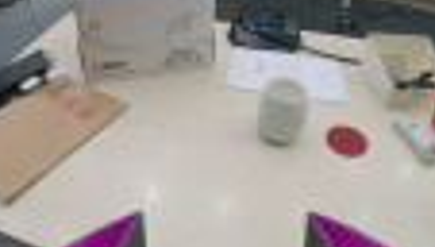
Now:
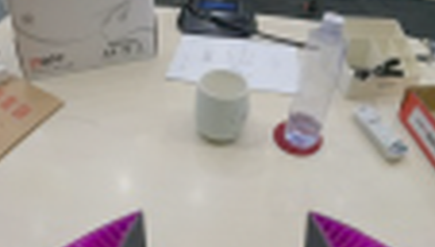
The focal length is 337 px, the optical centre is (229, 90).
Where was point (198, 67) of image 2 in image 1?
[253, 77]
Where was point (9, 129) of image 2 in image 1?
[74, 128]
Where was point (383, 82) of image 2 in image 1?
[418, 93]
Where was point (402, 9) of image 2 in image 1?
[428, 27]
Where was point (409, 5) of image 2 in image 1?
out of view
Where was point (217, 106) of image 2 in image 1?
[282, 109]
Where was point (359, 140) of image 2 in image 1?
[400, 144]
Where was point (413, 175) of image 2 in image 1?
out of view
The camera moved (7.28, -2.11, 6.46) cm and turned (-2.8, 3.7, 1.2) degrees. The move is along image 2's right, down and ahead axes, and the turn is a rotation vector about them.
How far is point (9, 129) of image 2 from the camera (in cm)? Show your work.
Same point in image 1: (74, 128)
Lens distortion: too large to triangulate
Depth ≈ 53.7 cm
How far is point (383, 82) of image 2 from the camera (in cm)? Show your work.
Same point in image 1: (418, 93)
Lens distortion: too large to triangulate
Depth ≈ 70.6 cm
